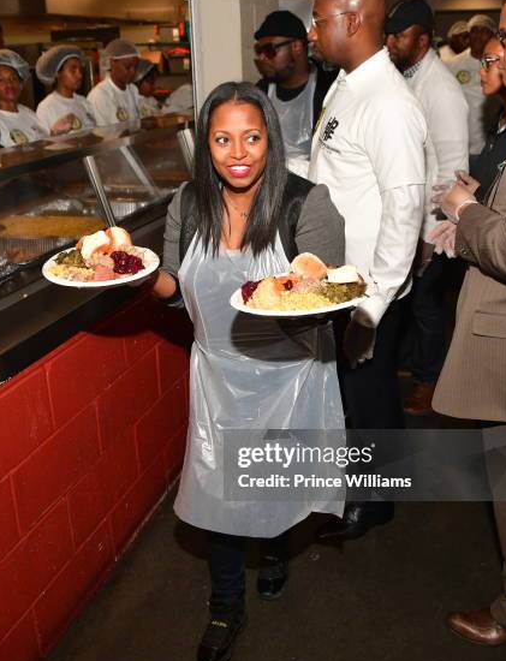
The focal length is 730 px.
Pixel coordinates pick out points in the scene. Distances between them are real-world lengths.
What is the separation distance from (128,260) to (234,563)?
956 millimetres

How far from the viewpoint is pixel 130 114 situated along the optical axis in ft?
20.9

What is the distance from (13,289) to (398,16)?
2499mm

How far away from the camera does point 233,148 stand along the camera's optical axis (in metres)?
1.78

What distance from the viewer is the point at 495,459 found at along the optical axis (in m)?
2.09

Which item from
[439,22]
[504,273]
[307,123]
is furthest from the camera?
[439,22]

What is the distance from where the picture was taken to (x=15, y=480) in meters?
1.89

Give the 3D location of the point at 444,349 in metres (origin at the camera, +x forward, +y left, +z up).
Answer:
(3.85, -1.01, -0.10)

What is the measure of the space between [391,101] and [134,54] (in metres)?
4.77

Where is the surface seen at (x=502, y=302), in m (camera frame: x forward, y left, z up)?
(1.83, -0.63, 0.07)

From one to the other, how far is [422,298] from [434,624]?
1.83 metres

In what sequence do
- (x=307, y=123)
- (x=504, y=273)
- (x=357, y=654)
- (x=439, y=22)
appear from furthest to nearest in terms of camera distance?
(x=439, y=22) → (x=307, y=123) → (x=357, y=654) → (x=504, y=273)

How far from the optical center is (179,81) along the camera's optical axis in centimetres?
899

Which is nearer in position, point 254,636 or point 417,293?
point 254,636

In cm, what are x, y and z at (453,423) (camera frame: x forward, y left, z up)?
(346, -95, -44)

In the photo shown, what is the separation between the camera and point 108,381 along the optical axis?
236 centimetres

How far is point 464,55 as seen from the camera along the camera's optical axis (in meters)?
6.82

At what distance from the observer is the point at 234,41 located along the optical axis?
141 inches

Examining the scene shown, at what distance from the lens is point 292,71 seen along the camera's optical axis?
3.56m

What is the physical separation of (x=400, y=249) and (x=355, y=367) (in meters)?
0.49

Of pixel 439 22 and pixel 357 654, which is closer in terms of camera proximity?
pixel 357 654

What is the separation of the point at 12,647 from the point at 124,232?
114 cm
